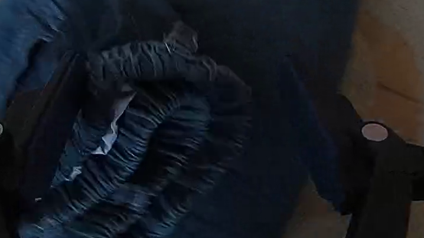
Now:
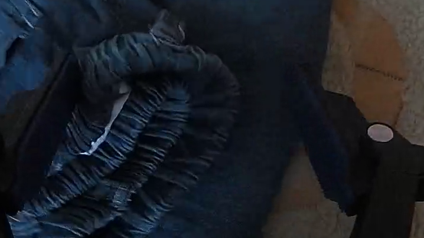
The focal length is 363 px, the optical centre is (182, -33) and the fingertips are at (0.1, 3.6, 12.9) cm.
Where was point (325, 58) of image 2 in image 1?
[344, 74]
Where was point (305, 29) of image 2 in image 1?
[328, 46]
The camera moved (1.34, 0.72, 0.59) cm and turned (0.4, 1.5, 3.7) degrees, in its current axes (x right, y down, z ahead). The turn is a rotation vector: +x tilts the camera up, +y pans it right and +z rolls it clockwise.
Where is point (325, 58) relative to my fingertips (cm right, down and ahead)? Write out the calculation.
In image 1: (344, 74)
Lens distortion: too large to triangulate
Depth ≈ 12.2 cm
Right of the camera ≈ 5.2 cm
Down from the camera ≈ 3.3 cm
Offset = (right, down, depth) - fingertips = (5.2, 3.3, 12.2) - (0.1, 3.6, 12.9) = (5.1, -0.3, -0.7) cm
Between the fingers? no
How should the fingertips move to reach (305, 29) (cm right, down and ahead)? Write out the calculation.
In image 1: (328, 46)
Lens distortion: too large to triangulate
Depth ≈ 12.4 cm
Right of the camera ≈ 4.4 cm
Down from the camera ≈ 2.2 cm
Offset = (right, down, depth) - fingertips = (4.4, 2.2, 12.4) - (0.1, 3.6, 12.9) = (4.3, -1.4, -0.5) cm
Between the fingers? maybe
